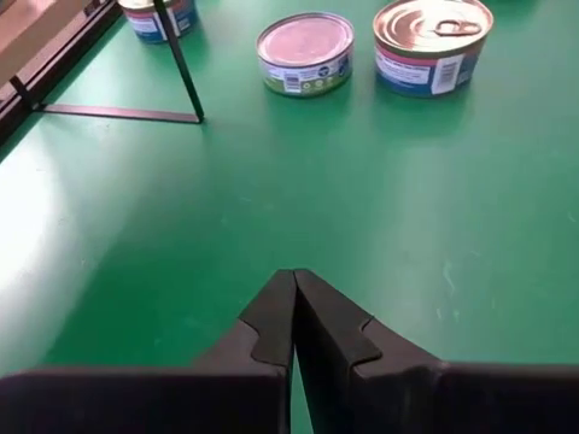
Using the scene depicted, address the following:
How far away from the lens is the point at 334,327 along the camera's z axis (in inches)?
2.80

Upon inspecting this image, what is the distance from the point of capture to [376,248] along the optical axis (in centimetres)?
24.8

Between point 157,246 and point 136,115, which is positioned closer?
point 157,246

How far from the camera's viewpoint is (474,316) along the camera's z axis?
21.7 centimetres

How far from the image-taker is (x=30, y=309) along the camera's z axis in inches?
9.87

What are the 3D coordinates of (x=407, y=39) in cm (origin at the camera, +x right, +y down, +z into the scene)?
(9.1, -13.8, 31.1)

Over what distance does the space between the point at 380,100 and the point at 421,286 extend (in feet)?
0.559

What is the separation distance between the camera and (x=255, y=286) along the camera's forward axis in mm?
243

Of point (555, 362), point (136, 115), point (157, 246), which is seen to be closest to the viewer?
point (555, 362)

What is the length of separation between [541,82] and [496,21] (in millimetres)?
98

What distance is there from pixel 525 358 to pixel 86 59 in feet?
1.657

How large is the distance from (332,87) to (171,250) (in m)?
0.198

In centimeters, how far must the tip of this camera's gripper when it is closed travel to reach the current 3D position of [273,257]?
14.4

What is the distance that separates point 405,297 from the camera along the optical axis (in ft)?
0.747

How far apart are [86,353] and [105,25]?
431 millimetres

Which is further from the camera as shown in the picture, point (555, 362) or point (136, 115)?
point (136, 115)

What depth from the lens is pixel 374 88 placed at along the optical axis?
1.124ft

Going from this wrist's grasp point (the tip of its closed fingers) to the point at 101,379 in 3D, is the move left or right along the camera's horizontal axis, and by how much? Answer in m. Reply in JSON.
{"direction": "left", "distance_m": 0.019}

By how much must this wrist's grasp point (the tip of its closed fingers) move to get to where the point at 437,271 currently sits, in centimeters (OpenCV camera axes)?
(8.4, 1.2, 12.5)

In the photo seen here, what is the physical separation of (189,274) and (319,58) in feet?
0.673

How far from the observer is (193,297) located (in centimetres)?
24.3

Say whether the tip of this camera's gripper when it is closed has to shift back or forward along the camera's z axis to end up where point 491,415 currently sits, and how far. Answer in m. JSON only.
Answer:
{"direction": "back", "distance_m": 0.073}

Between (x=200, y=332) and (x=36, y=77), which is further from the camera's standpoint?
(x=36, y=77)

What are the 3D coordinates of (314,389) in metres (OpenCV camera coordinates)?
(0.005, 0.037, 0.083)

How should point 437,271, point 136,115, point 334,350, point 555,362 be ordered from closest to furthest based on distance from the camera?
point 334,350 → point 555,362 → point 437,271 → point 136,115

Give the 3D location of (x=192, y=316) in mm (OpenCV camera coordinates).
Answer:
(-60, 61, 235)

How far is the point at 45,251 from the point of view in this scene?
27.9 centimetres
